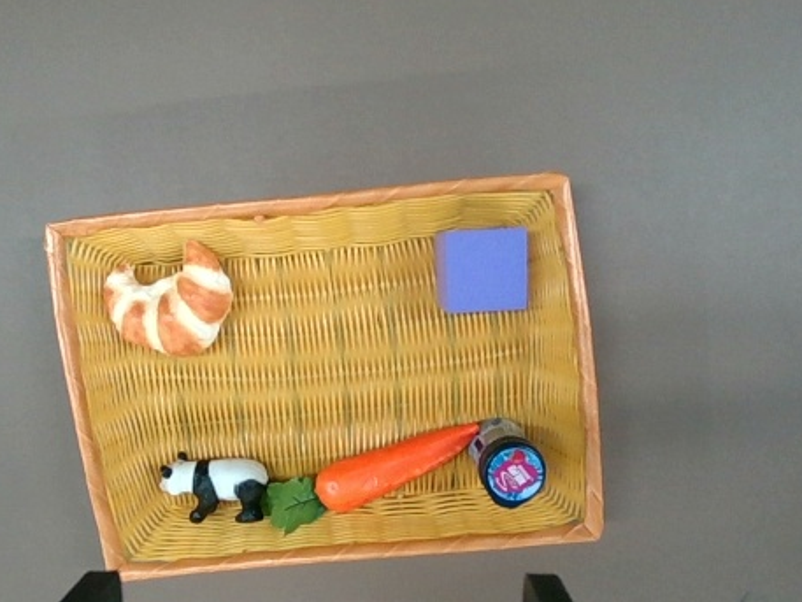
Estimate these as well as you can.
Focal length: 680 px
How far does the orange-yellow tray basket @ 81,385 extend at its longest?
Approx. 40 cm.
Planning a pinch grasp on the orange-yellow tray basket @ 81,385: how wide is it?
Approx. 28 cm.
